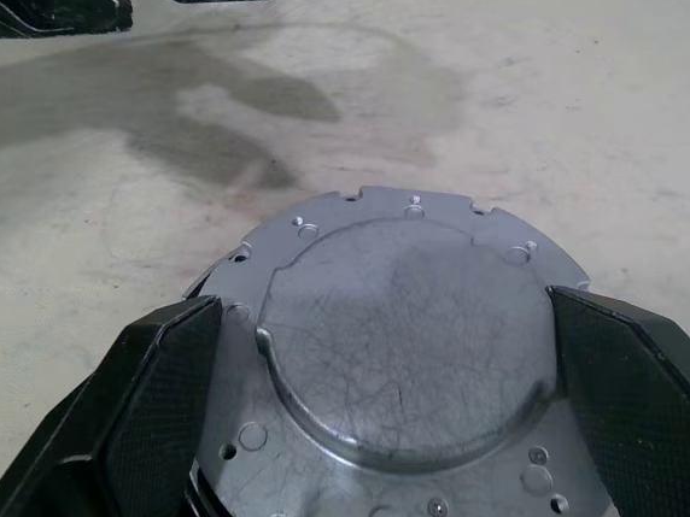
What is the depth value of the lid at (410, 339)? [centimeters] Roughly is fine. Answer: Roughly 9 cm.
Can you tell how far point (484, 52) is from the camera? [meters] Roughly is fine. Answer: The depth is 0.23 m.
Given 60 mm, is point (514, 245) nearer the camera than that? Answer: No
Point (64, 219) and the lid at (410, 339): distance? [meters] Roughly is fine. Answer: Straight line: 0.13 m.
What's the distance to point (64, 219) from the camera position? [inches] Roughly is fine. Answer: Somewhere near 6 in.
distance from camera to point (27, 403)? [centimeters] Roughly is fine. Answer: Depth: 11 cm.
